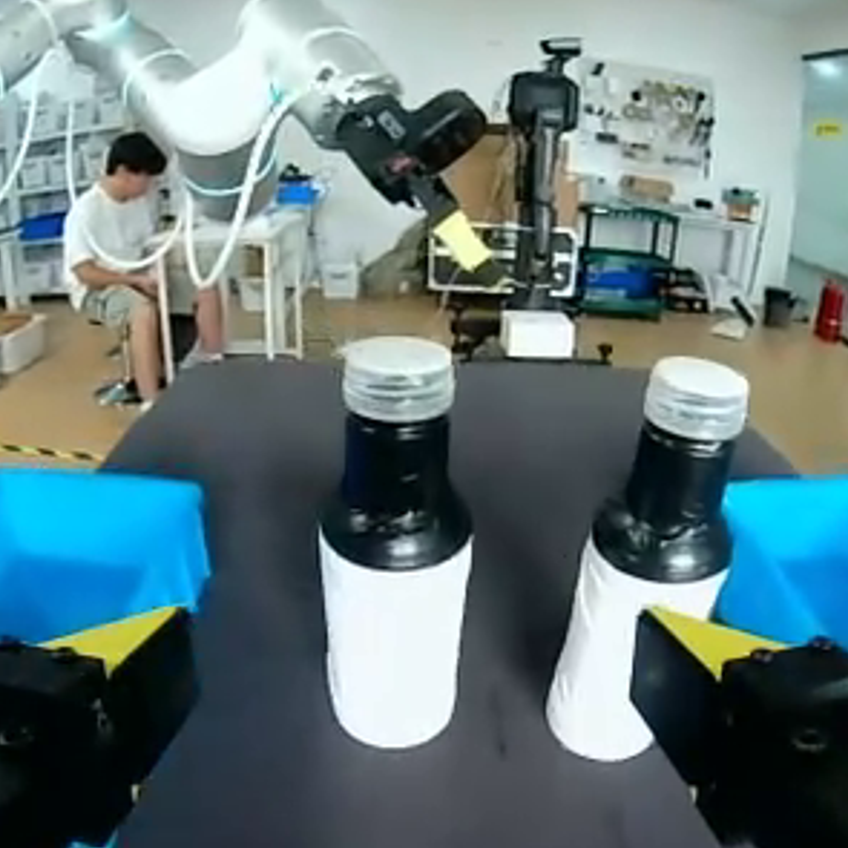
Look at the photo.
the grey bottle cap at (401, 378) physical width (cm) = 4
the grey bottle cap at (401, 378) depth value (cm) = 20
